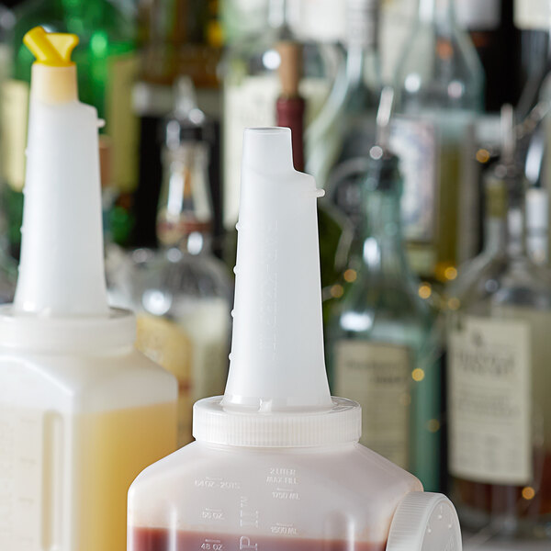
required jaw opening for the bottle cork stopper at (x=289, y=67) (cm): 1.8
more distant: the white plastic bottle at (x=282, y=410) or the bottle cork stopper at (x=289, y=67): bottle cork stopper
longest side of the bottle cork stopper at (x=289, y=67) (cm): 4.4
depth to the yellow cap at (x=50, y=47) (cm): 96.8
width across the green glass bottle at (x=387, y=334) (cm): 9.2
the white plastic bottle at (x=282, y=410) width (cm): 12.4
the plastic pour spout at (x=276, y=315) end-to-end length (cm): 17.1
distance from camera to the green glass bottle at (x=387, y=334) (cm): 142.1
